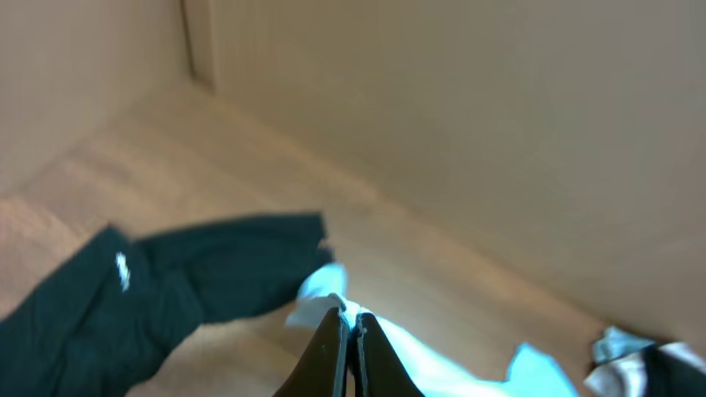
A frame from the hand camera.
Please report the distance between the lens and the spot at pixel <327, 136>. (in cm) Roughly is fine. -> I'd estimate 71 cm.
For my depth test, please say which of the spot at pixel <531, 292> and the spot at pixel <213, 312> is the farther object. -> The spot at pixel <531, 292> is more distant.
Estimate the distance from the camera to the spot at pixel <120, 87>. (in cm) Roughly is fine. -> The spot at pixel <120, 87> sits about 64 cm away.
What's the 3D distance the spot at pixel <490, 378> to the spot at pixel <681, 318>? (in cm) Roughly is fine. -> It's about 38 cm.
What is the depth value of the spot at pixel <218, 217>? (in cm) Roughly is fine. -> Its depth is about 63 cm.
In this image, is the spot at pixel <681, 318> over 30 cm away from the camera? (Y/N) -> Y
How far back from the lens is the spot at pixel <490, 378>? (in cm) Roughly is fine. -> Somewhere near 64 cm.
